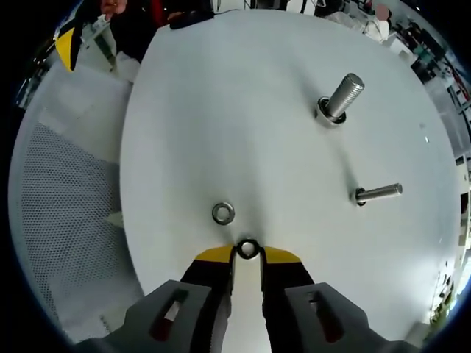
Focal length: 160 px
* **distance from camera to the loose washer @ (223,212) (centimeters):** 12.8
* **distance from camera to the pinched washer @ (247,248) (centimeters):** 12.1
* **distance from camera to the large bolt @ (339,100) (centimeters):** 10.6
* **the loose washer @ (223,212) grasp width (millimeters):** 19
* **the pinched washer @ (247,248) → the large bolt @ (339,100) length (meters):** 0.154
